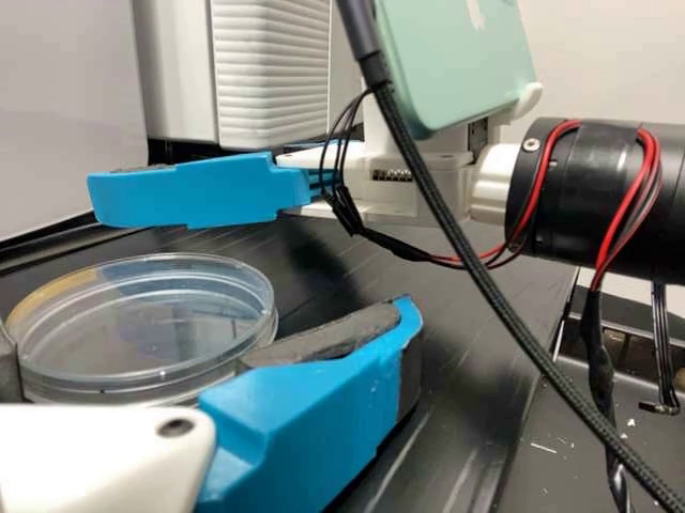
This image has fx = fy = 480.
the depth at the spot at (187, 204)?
about 25.4 cm

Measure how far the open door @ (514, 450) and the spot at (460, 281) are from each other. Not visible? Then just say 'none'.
none

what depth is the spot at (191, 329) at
about 20.4 cm

